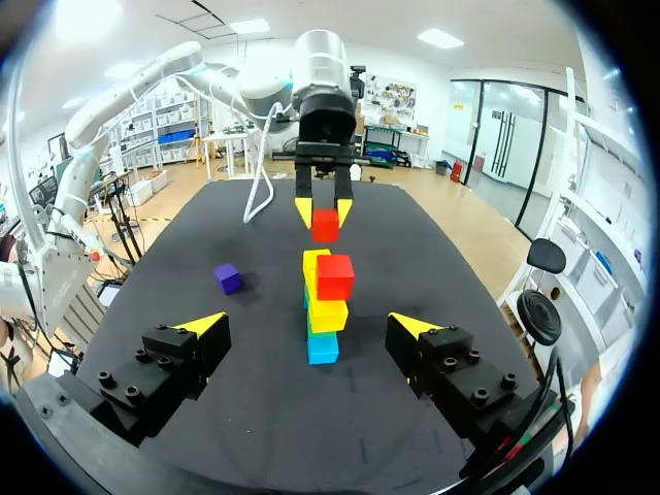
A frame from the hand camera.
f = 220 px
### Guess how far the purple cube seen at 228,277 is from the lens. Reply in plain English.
Somewhere near 28.6 centimeters.

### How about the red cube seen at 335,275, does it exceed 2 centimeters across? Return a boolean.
true

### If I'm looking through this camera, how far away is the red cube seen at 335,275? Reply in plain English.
Close to 17.8 centimeters.

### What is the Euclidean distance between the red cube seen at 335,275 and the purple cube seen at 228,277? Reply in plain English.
The distance is about 17.8 centimeters.

